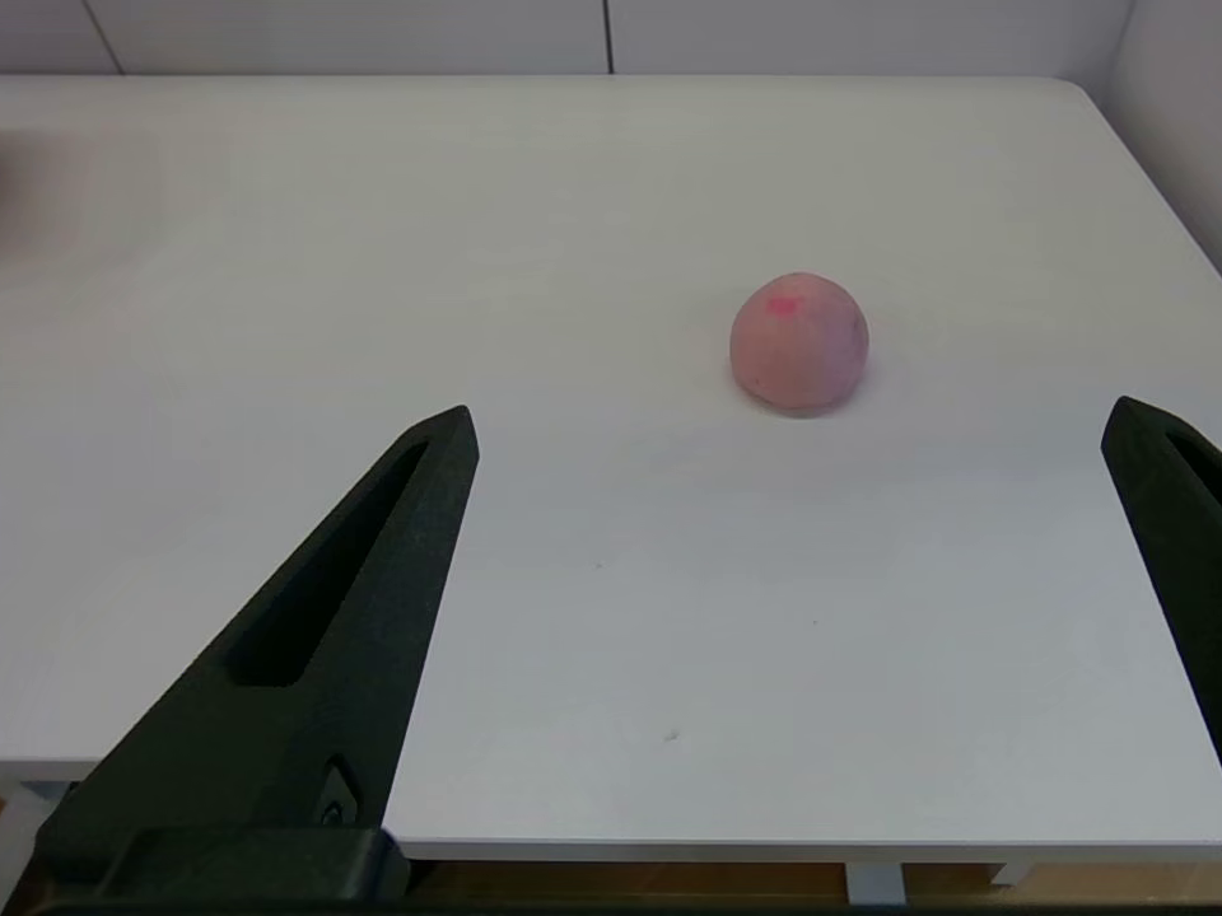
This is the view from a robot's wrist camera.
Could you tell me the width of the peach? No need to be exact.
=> For the peach, the width is 0.06 metres.
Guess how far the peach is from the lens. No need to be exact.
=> The z-distance from the camera to the peach is 0.36 metres.
